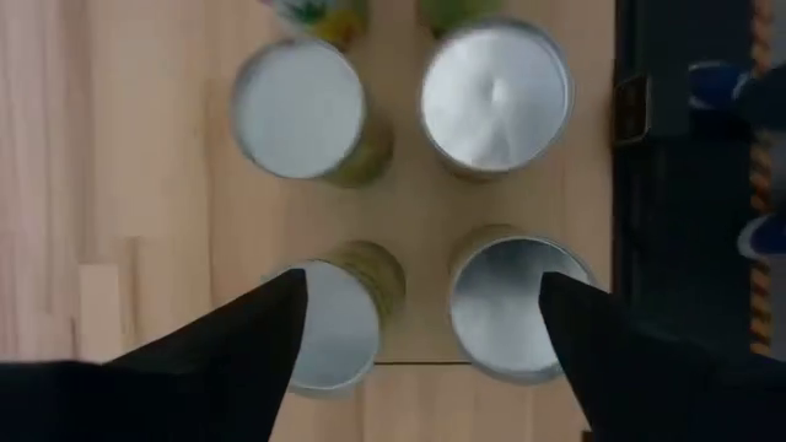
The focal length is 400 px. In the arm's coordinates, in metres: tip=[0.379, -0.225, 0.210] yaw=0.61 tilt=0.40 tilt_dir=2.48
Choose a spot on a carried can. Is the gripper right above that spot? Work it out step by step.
Carried can: at (500, 258)
Spot straight below the gripper: (442, 260)
Offset right in the picture: about 0.028 m
Offset up in the picture: about 0.006 m
Picture right, in the arm's axes = (cos(yaw), sin(yaw)) = (cos(0.61), sin(0.61)) = (0.820, 0.573)
Picture up, in the arm's axes = (-sin(yaw), cos(yaw)) = (-0.573, 0.820)
Move = offset right * picture right + offset up * picture up = 0.028 * (0.820, 0.573) + 0.006 * (-0.573, 0.820) = (0.020, 0.021) m
New position = tip + move = (0.379, -0.225) + (0.020, 0.021) = (0.399, -0.204) m
Length of the move = sqrt(0.020^2 + 0.021^2) = 0.029 m
Lined up (within 0.02 m)? 0.029 >= 0.02, so no
